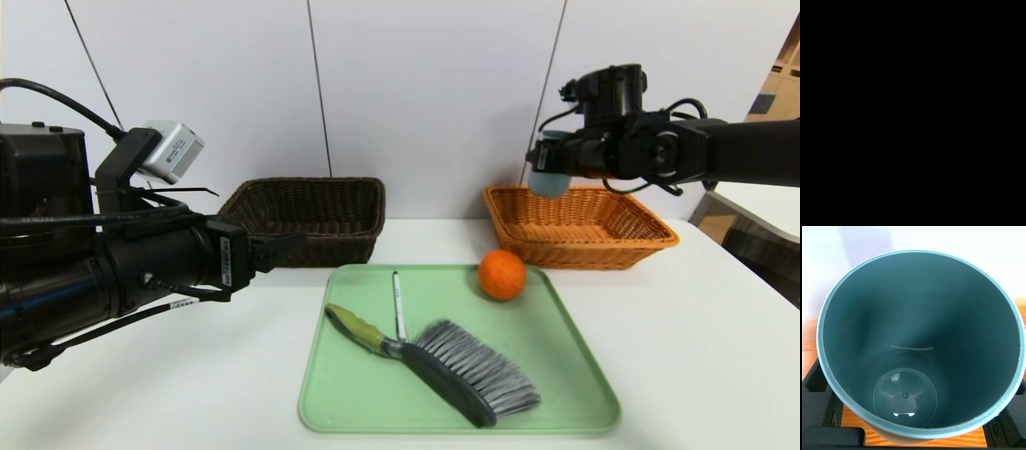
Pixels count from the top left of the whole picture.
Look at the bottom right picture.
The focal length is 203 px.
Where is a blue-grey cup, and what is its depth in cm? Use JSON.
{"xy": [922, 335], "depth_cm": 14.3}
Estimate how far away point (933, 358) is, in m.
0.151
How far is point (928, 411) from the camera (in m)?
0.147
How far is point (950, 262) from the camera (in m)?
0.092
